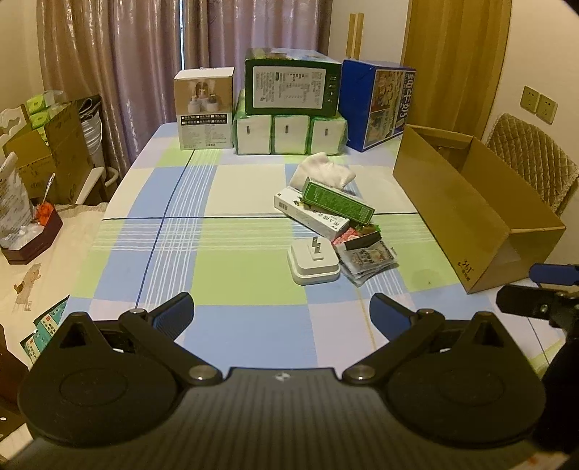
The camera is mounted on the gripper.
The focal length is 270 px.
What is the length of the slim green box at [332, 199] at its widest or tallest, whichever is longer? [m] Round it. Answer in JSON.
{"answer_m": 0.12}
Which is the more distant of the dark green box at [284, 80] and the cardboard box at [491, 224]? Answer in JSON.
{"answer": "dark green box"}
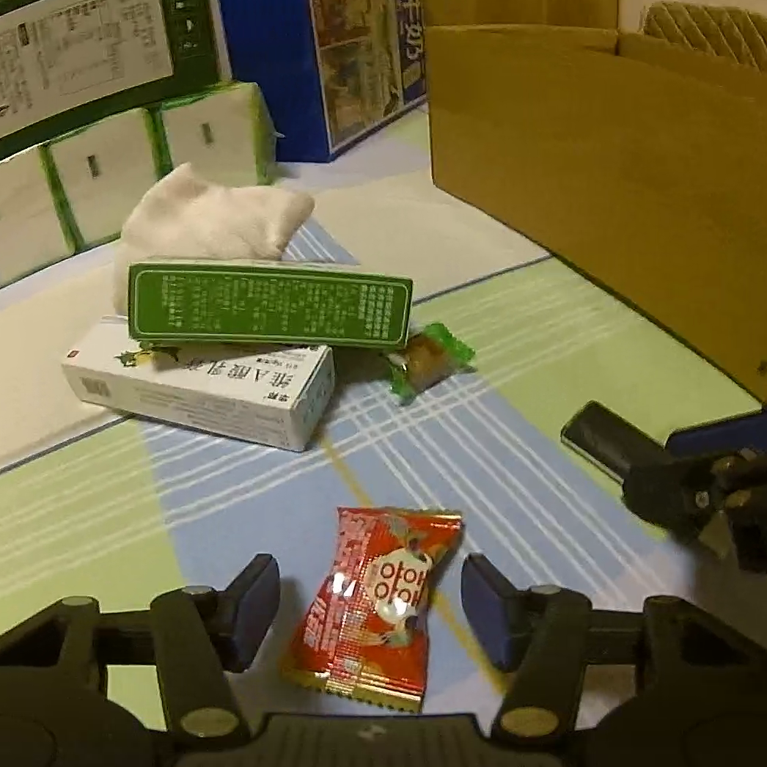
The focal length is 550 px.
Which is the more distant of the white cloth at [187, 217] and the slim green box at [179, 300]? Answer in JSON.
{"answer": "white cloth"}
